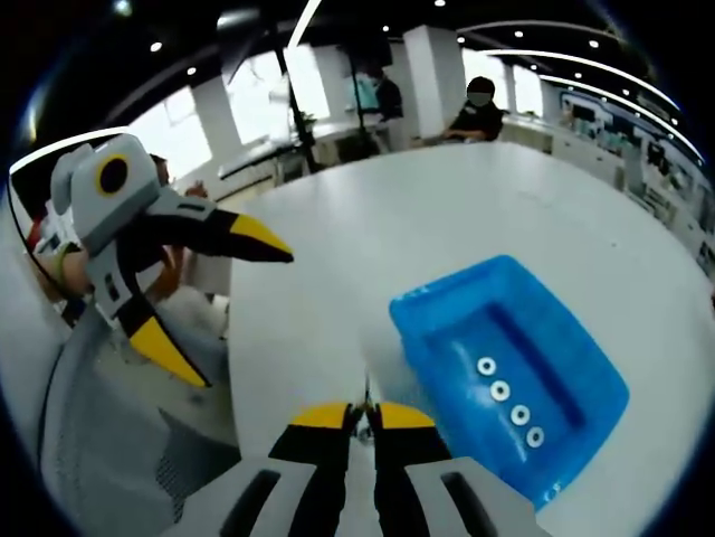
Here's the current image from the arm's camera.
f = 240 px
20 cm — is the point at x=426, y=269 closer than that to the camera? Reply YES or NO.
NO
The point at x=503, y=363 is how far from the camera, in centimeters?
The point at x=503, y=363 sits about 16.4 cm away.
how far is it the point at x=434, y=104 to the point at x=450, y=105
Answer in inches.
Just about 10.1 in.
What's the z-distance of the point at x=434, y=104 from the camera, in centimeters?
The point at x=434, y=104 sits about 263.6 cm away.
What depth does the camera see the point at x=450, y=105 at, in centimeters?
About 257.6 cm from the camera.
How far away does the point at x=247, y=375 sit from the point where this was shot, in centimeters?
Maybe 19.9 cm.
